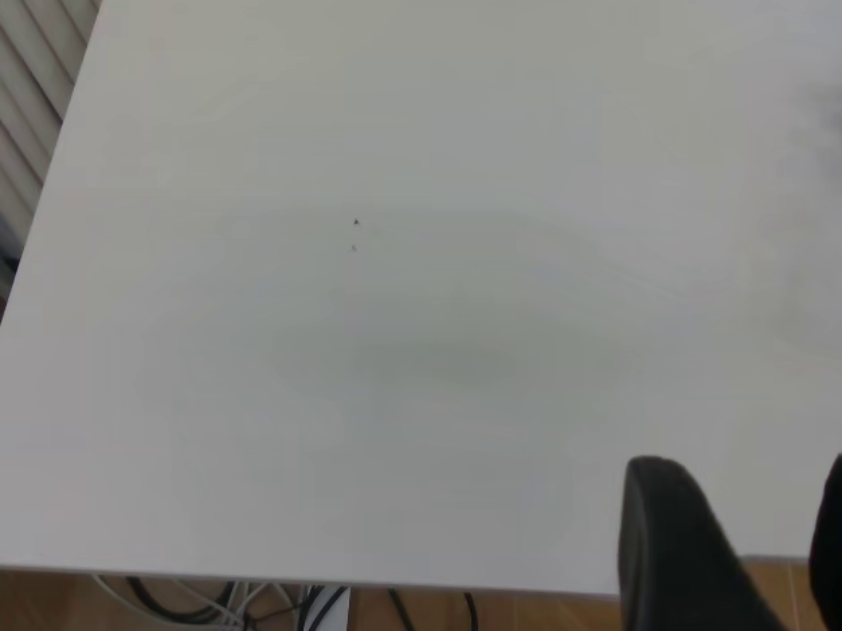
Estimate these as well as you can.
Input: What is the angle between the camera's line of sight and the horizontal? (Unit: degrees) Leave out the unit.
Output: 62
